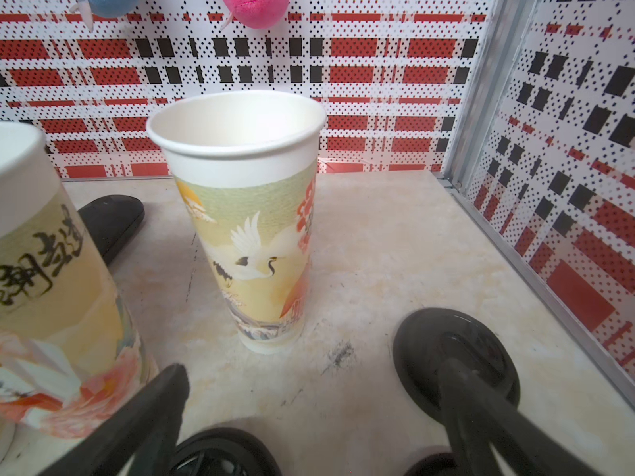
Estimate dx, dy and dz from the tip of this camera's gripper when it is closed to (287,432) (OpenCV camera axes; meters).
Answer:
(-0.018, 0.076, 0.089)

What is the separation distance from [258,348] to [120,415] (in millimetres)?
160

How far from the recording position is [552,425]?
19.6 centimetres

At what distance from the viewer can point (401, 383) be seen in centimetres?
21.2

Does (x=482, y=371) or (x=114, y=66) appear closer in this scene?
(x=482, y=371)

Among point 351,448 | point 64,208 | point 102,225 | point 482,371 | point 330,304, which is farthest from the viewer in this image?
point 102,225

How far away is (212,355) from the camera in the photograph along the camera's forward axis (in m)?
0.223

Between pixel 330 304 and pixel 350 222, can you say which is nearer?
pixel 330 304

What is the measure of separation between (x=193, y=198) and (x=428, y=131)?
0.464 metres

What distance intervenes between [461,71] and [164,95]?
1.575 feet

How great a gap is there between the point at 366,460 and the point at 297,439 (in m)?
0.046

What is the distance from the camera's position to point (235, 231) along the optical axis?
0.446 feet

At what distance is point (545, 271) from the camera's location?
0.349 metres

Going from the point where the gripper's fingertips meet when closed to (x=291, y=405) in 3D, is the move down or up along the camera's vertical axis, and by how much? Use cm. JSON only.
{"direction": "down", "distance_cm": 6.6}

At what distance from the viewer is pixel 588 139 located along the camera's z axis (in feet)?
0.967

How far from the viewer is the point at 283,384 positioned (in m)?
0.208

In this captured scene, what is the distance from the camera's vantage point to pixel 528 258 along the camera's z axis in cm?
37.6

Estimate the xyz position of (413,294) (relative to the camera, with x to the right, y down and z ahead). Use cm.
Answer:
(9.9, 5.4, 27.9)

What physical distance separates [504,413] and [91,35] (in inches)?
22.34

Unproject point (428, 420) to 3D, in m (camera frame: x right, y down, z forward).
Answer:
(0.079, 0.121, 0.195)

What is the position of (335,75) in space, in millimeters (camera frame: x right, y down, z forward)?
(28, -244, 425)

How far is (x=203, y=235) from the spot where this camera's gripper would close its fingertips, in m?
0.096

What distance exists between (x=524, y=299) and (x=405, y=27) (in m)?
0.373

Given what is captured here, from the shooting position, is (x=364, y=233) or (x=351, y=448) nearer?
(x=351, y=448)

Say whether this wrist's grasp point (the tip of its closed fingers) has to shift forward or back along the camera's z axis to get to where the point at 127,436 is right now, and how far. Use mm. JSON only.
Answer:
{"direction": "back", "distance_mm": 29}

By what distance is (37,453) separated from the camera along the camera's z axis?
170 mm

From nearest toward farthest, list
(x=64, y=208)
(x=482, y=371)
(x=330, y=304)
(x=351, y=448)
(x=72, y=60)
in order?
(x=64, y=208)
(x=351, y=448)
(x=482, y=371)
(x=330, y=304)
(x=72, y=60)
